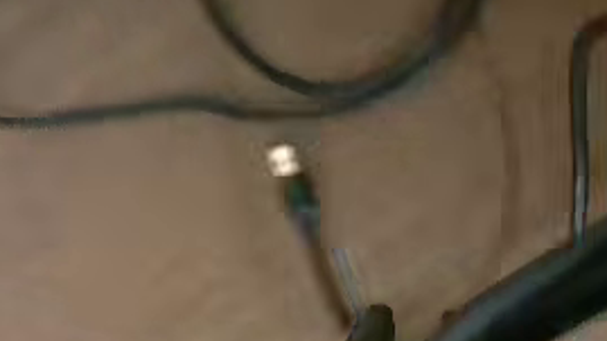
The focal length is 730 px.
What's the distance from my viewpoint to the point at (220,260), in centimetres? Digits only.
35.5
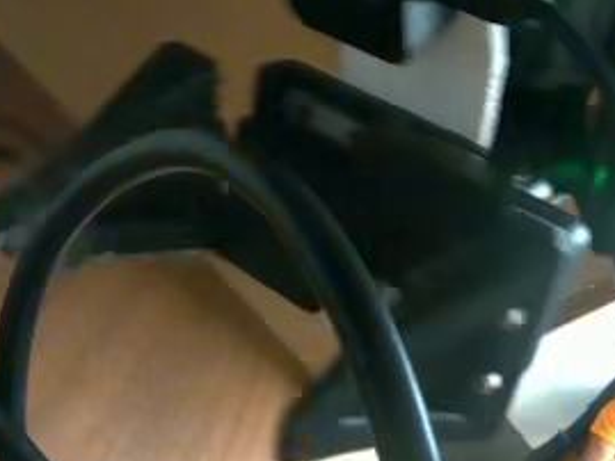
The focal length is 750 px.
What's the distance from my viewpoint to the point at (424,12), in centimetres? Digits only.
19.5
